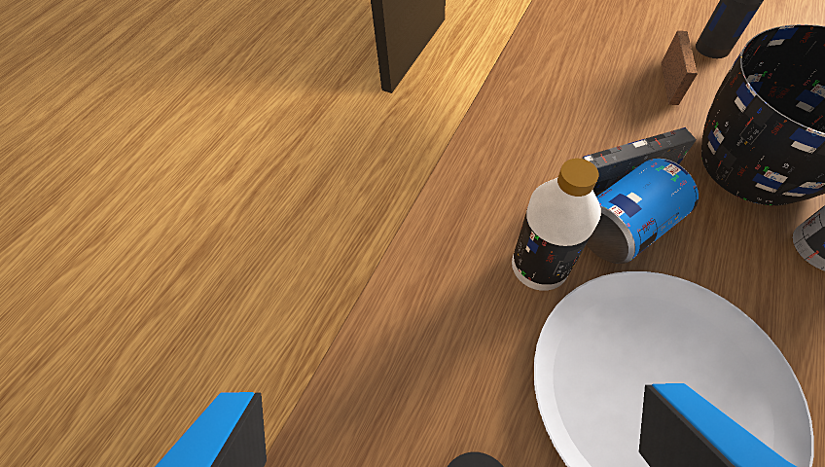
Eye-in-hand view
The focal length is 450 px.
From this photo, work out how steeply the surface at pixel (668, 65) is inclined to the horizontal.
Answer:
90°
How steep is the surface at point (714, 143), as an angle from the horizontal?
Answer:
78°
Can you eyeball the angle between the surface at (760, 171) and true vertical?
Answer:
9°
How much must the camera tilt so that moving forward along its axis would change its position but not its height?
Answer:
58°
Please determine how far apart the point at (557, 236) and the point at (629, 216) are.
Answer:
4.1 inches
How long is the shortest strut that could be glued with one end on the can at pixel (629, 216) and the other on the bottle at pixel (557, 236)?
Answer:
0.9 inches
